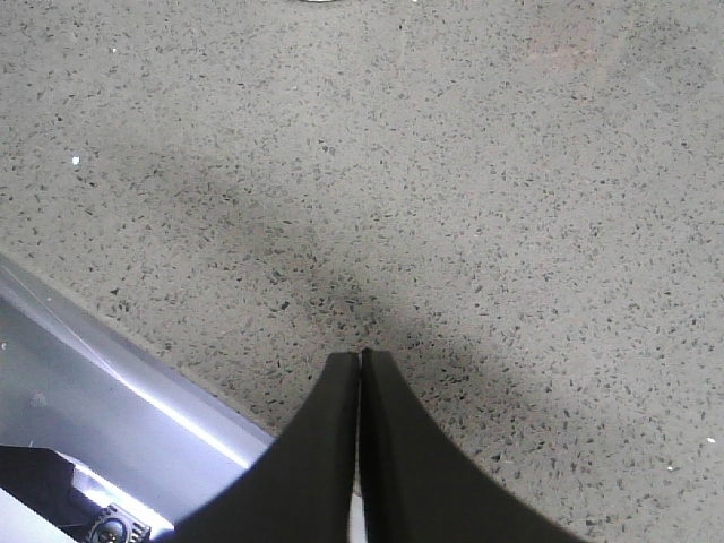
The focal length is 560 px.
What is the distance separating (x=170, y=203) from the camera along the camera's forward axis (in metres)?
0.229

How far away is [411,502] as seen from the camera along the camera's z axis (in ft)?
0.209

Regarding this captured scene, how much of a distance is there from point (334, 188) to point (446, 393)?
9.8 cm

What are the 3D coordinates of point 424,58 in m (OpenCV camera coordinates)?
(0.034, -0.101, 0.283)

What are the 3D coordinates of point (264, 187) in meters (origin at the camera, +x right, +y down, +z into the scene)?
(-0.040, -0.030, 0.237)

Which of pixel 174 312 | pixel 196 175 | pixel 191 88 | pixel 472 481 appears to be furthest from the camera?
pixel 191 88

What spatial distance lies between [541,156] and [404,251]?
8.7cm

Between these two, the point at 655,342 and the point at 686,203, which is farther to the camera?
the point at 686,203

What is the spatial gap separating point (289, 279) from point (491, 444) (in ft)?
0.317

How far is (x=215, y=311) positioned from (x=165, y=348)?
0.022 m

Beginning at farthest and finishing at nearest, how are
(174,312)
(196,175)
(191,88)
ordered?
(191,88), (196,175), (174,312)

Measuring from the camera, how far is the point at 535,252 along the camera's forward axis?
23.8cm

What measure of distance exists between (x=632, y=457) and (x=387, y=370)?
0.148m

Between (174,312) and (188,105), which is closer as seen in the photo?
(174,312)

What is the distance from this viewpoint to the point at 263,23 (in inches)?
11.02

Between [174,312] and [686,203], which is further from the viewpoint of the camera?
[686,203]

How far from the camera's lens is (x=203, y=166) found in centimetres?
23.9

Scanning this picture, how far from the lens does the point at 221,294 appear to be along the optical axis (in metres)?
0.212

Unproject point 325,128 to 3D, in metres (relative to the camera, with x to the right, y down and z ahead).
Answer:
(-0.015, -0.060, 0.256)

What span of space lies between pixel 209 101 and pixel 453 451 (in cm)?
21.9

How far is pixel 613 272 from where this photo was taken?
0.782 feet

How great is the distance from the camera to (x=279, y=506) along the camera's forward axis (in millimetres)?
62

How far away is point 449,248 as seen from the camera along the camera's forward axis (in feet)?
0.768
